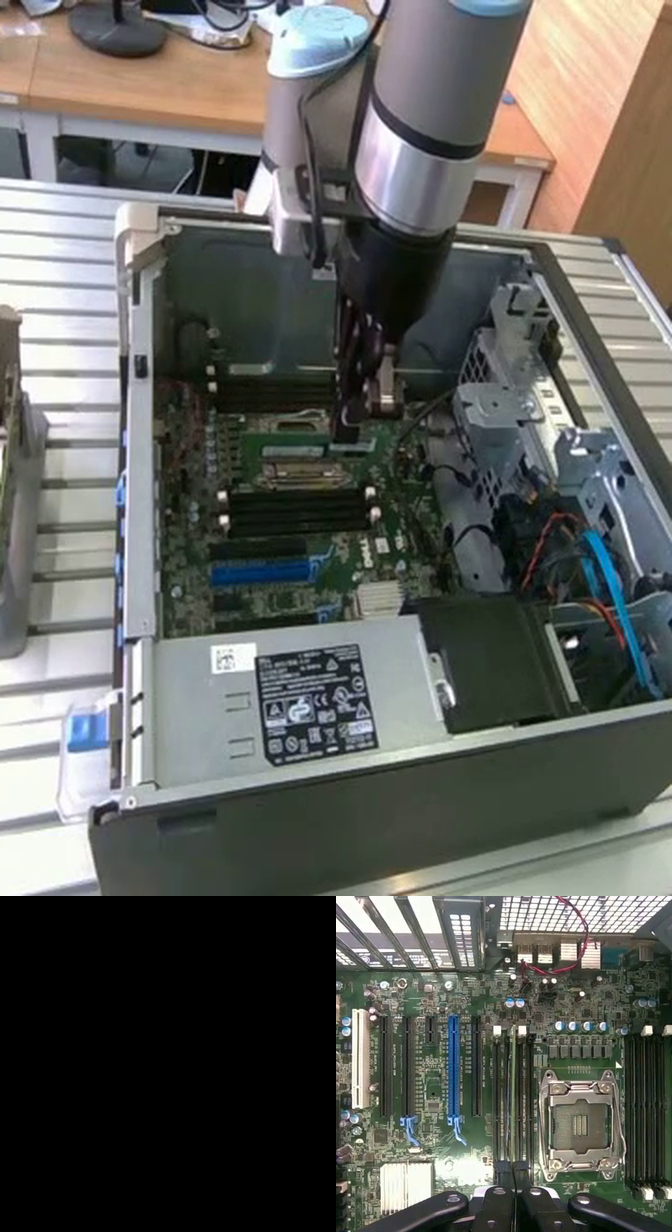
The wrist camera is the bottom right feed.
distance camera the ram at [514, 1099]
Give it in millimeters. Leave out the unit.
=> 254
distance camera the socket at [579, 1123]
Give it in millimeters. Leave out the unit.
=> 257
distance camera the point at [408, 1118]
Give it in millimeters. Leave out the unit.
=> 236
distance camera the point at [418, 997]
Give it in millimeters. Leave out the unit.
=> 252
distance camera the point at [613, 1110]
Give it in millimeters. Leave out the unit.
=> 260
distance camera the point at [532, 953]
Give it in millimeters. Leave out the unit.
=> 246
